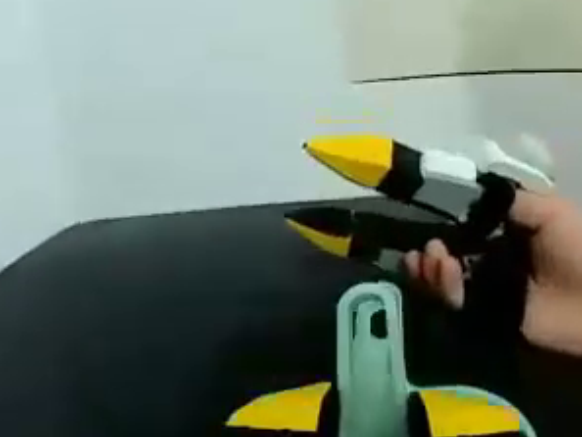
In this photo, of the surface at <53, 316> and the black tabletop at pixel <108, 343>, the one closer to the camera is the black tabletop at pixel <108, 343>.
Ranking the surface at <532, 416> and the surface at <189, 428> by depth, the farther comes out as the surface at <189, 428>.
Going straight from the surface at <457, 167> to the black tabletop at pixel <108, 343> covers 30.6 centimeters.
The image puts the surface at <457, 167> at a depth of 24.4 centimeters.
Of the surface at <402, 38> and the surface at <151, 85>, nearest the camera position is the surface at <402, 38>.
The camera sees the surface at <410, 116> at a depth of 48.2 centimeters.
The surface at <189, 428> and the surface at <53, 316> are 24.4 centimeters apart.
